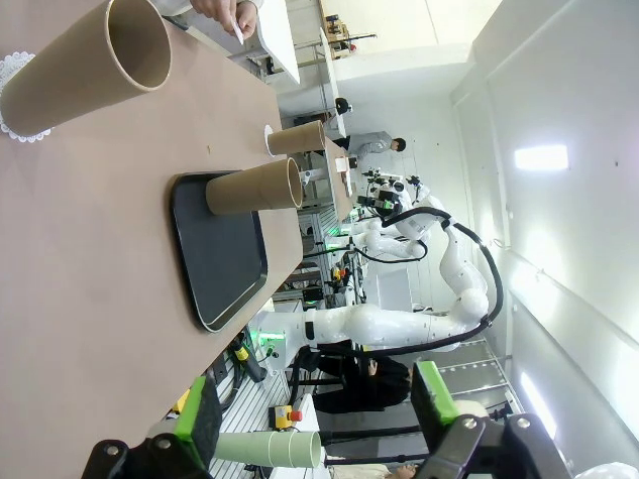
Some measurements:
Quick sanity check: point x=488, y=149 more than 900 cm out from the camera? No.
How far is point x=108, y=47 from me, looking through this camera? 18.8 cm.
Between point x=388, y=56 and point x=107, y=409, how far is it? 432.4 cm.
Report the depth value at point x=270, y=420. 108.4 cm.
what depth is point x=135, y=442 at 34.9 cm.
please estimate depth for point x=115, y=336 36.3 cm.
